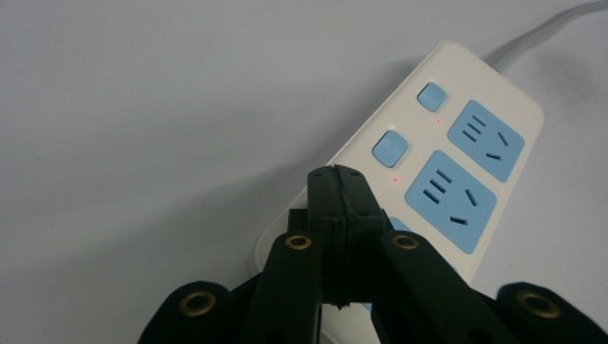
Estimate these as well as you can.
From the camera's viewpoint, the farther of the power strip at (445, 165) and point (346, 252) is the power strip at (445, 165).
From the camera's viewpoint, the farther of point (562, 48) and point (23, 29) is point (562, 48).
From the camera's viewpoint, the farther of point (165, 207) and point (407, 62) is point (407, 62).
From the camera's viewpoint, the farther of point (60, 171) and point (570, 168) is point (570, 168).
